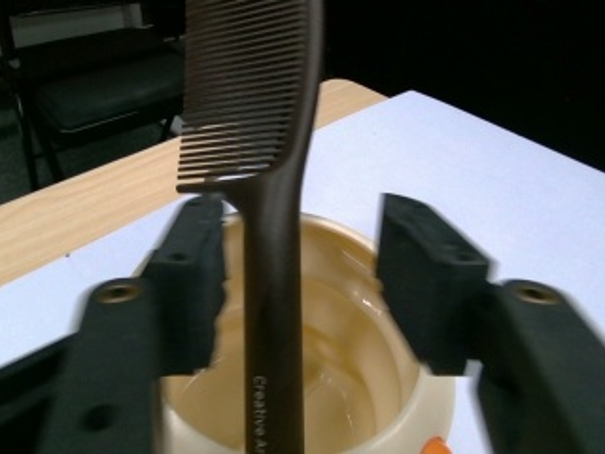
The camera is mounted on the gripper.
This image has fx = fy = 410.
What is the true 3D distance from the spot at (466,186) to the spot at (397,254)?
I'd say 28.0 centimeters.

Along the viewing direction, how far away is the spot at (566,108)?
89.4 centimeters, roughly.

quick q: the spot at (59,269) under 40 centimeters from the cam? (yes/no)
Yes.

